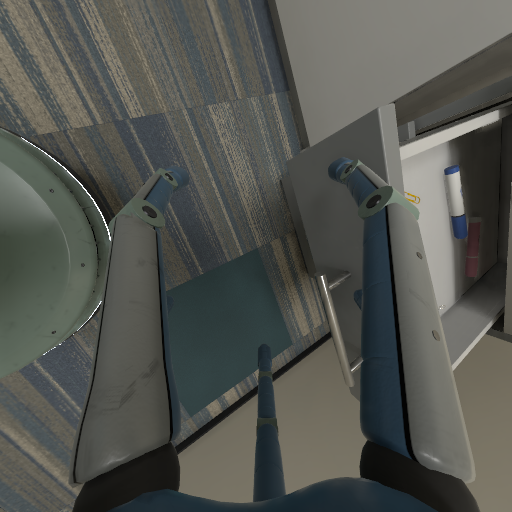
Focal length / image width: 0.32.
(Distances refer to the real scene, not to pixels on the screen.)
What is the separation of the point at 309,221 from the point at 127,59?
69.5 cm

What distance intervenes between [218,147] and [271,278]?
20.55 inches

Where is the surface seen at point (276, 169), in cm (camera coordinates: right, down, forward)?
(8.0, -33.6, 72.0)

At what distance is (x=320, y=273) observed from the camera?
20.0cm

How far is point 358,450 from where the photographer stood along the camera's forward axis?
21.22 inches

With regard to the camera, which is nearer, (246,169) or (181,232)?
(181,232)

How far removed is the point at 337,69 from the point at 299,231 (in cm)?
46.4

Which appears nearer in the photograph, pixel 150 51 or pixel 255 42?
pixel 150 51

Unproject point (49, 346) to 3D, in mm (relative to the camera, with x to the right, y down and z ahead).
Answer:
(-354, 155, 318)

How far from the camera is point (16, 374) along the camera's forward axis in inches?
19.73

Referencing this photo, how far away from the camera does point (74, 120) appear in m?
0.478

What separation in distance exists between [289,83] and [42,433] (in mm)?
1385

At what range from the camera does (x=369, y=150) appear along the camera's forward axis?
141 millimetres

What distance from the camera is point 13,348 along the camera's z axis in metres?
0.293

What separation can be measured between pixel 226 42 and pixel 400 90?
1.816 ft

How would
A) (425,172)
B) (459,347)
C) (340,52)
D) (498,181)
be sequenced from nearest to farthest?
(425,172) < (459,347) < (498,181) < (340,52)

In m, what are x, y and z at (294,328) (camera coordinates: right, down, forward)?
(0.180, 0.339, 0.866)

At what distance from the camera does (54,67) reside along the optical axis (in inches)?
17.78

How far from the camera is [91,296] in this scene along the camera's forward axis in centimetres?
36.5

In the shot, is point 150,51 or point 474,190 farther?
point 150,51

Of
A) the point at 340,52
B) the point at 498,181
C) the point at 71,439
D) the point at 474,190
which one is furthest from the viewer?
the point at 71,439

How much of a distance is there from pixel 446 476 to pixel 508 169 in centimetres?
65.3

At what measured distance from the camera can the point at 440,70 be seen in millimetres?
343
